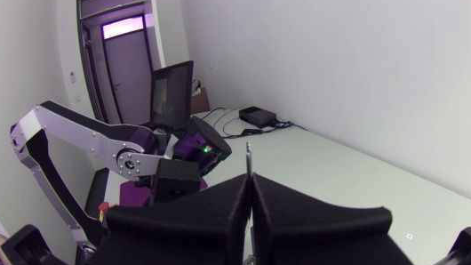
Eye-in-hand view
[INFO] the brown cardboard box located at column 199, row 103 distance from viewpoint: 2283 millimetres.
